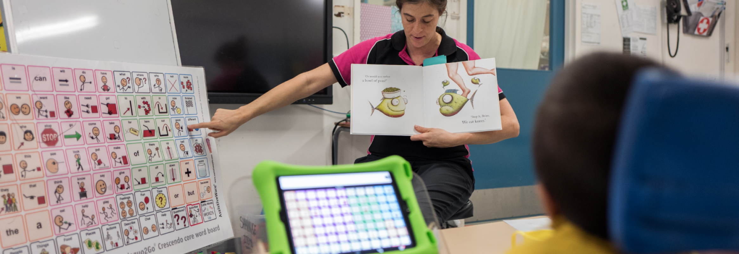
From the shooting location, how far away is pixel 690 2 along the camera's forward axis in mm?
3318

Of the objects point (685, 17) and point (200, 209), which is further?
point (685, 17)

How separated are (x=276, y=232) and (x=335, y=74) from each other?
1.01 m

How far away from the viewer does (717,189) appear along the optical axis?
28 cm

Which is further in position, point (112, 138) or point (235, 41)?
point (235, 41)

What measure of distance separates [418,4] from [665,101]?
1.15 meters

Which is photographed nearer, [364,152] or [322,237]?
[322,237]

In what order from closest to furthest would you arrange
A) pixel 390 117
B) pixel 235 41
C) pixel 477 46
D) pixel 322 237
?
1. pixel 322 237
2. pixel 390 117
3. pixel 235 41
4. pixel 477 46

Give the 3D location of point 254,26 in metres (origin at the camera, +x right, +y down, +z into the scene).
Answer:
(-0.50, -0.44, 1.77)

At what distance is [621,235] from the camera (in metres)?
0.29

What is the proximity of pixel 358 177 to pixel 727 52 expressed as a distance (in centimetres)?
439

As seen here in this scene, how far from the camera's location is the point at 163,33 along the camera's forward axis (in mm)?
1149

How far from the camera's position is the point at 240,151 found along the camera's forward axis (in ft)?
6.07

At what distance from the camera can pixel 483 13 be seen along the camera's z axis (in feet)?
8.61

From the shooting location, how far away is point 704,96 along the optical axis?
0.26 metres

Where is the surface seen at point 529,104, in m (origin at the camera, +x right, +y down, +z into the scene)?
(1.10, -0.15, 2.78)

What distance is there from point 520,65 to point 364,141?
1.32 m

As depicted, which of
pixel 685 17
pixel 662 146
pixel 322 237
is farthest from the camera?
pixel 685 17

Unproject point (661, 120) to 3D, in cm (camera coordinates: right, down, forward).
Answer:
(19, 0, 27)

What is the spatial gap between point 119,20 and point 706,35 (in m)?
4.30

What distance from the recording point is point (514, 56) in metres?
2.76

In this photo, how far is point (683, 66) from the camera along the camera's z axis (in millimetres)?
3365

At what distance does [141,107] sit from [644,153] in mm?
1067
